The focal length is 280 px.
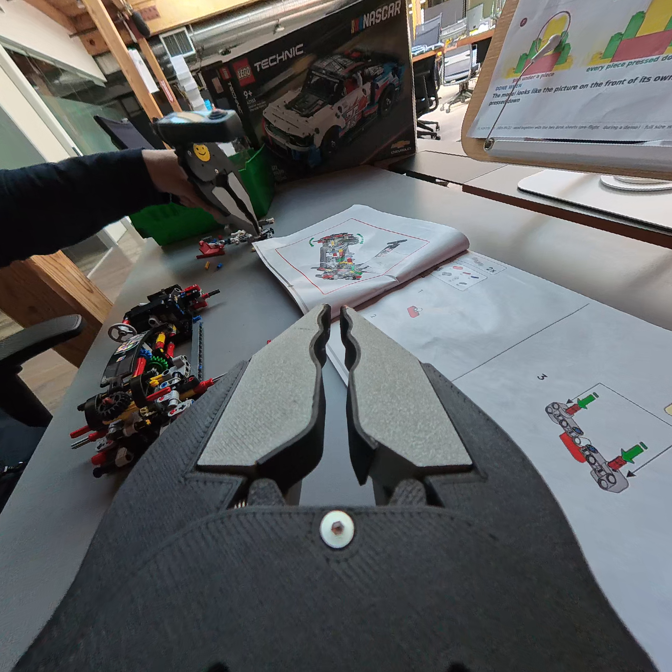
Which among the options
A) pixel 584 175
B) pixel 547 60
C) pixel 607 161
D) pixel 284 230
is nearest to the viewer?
pixel 607 161

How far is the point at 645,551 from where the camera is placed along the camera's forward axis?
0.115m

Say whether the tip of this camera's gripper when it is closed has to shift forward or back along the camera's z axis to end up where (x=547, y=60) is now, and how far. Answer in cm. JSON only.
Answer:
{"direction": "forward", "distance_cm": 12.5}

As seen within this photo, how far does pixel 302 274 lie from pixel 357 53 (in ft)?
1.831

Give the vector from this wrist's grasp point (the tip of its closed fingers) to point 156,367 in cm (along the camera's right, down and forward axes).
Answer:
(-16.9, 4.4, 11.4)

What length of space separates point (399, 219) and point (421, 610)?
0.404 metres

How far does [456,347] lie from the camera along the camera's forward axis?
0.214 metres

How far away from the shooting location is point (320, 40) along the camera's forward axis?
565 millimetres

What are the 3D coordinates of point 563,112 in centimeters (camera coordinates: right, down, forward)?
(21.4, -21.0, 26.5)

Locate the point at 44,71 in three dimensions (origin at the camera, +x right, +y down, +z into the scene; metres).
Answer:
(-4.567, -4.155, 4.424)

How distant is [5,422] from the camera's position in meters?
0.338

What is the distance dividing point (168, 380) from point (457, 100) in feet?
19.741

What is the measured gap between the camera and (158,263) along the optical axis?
1.859 feet

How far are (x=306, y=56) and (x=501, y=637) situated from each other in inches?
32.89

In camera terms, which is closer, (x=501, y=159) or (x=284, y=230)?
(x=501, y=159)

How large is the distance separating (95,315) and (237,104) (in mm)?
811

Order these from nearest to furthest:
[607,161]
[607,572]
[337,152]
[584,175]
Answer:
[607,572] → [607,161] → [584,175] → [337,152]

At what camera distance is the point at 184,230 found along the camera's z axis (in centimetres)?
62.0

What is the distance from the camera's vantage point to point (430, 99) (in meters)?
3.227

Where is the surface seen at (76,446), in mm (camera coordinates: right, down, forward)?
(-210, 89, 228)

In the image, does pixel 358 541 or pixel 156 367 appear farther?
pixel 156 367

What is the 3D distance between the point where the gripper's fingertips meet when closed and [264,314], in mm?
191

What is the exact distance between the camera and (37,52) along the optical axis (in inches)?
163.76

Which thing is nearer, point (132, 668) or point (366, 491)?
point (132, 668)

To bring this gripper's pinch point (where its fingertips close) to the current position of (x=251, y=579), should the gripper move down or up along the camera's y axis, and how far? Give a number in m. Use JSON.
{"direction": "down", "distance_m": 0.052}

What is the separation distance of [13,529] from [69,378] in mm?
1960

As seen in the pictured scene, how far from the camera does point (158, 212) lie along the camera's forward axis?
1.906ft
